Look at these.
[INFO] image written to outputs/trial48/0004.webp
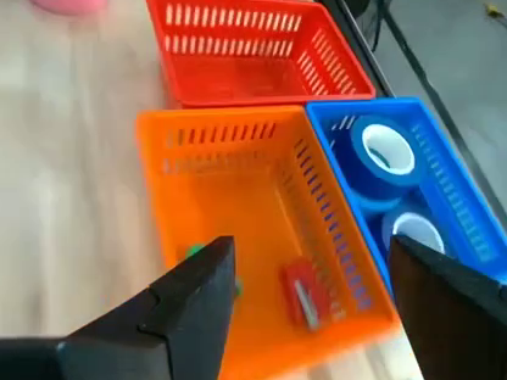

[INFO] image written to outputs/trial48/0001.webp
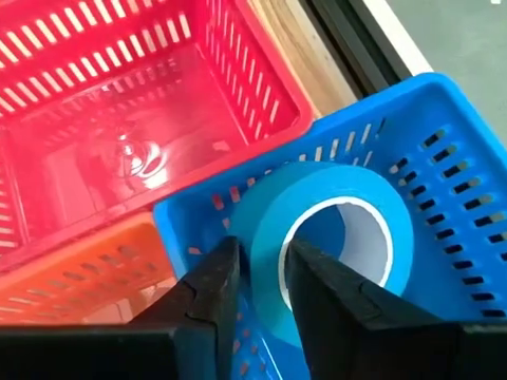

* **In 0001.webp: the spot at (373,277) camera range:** 12cm.
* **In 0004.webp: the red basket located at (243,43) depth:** 34cm.
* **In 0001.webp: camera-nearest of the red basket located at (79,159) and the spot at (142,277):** The spot at (142,277).
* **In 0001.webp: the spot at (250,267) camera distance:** 10cm.
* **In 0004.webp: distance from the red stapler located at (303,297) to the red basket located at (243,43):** 22cm.
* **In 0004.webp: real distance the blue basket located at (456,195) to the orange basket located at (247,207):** 16cm.
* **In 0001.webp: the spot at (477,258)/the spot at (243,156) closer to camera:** The spot at (243,156).
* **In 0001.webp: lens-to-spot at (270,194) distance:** 11cm.
